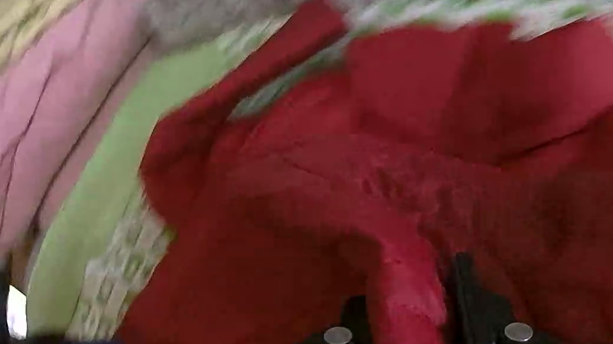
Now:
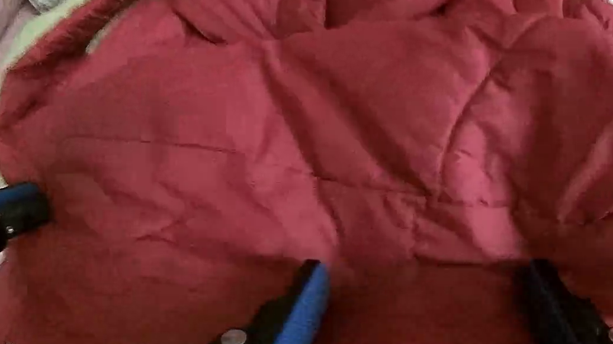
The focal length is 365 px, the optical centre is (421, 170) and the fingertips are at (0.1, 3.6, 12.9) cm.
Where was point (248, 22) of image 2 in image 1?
[420, 122]
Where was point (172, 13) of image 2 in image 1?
[339, 99]
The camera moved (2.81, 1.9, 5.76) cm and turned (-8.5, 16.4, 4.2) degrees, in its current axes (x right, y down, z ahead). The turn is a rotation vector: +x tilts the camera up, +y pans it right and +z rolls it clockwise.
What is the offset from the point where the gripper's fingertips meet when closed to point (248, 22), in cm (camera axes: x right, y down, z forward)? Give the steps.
In image 1: (420, 122)
Lens distortion: too large to triangulate
Depth by eye: about 20.5 cm
Right of the camera: about -11.3 cm
Down from the camera: about -9.7 cm
Offset = (right, down, depth) - fingertips = (-11.3, -9.7, 20.5) - (0.1, 3.6, 12.9) = (-11.4, -13.3, 7.6) cm
Between the fingers? no
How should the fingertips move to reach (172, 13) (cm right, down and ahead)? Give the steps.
In image 1: (339, 99)
Lens distortion: too large to triangulate
Depth by eye: about 21.3 cm
Right of the camera: about -19.2 cm
Down from the camera: about -12.1 cm
Offset = (right, down, depth) - fingertips = (-19.2, -12.1, 21.3) - (0.1, 3.6, 12.9) = (-19.3, -15.7, 8.4) cm
Between the fingers? no
